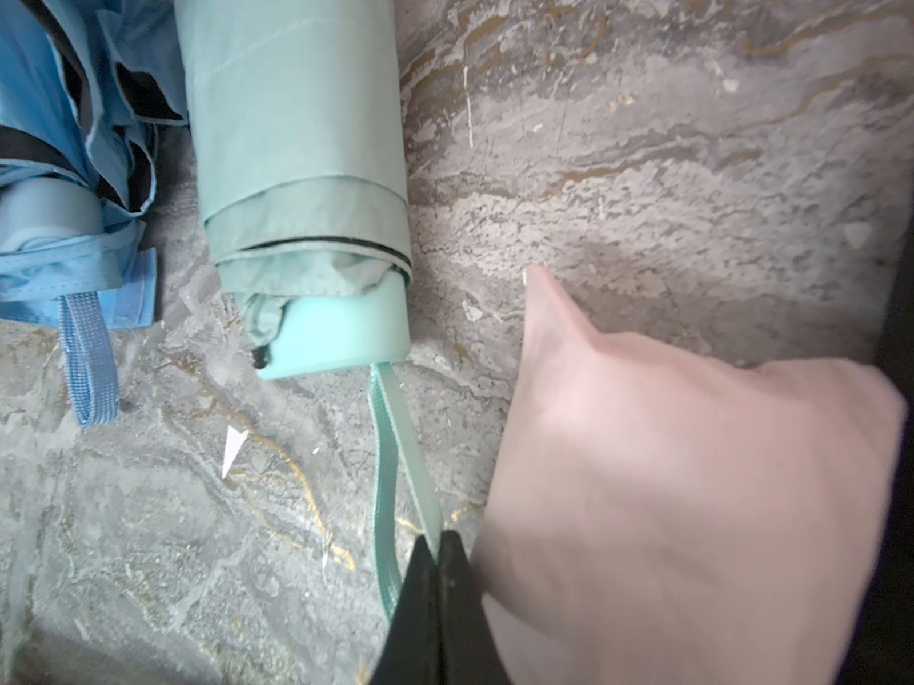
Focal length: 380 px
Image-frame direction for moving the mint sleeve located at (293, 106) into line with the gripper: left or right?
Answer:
right
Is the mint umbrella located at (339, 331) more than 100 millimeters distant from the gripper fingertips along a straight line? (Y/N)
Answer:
N
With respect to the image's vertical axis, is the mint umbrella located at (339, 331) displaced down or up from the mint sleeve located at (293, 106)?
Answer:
down
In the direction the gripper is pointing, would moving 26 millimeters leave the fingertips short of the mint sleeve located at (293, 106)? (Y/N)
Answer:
Y
